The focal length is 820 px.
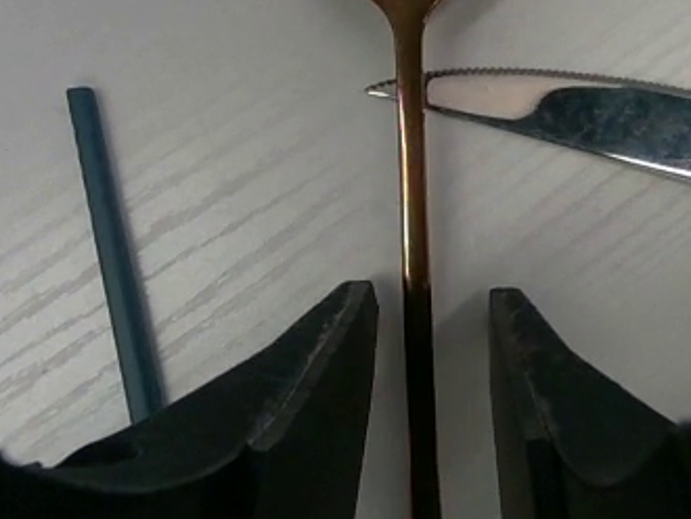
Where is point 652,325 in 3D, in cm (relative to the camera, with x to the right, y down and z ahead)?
(5.6, 1.2, 14.4)

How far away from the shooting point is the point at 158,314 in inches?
6.03

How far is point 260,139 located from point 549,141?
5.2 cm

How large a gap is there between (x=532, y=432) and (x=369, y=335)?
63 mm

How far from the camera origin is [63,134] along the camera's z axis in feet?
0.505

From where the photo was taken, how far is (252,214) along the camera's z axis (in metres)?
0.151

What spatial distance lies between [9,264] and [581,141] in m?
0.105

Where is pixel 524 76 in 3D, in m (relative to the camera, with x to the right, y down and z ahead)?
(0.032, -0.033, 0.144)

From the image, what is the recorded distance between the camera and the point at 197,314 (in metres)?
0.152

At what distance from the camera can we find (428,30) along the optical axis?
146mm

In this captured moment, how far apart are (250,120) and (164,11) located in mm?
25

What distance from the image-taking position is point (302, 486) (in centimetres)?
8.9

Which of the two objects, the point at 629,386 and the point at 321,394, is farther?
the point at 629,386

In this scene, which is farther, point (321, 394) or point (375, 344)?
point (375, 344)

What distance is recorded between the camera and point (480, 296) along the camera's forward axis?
0.482 feet

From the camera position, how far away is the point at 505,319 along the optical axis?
0.121 m

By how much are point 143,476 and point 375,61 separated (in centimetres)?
9.8

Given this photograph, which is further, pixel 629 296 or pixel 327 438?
pixel 629 296

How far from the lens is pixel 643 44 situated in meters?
0.142

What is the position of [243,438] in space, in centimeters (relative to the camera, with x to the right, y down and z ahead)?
(-1.0, 1.7, 8.3)

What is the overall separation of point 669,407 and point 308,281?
6.9 cm
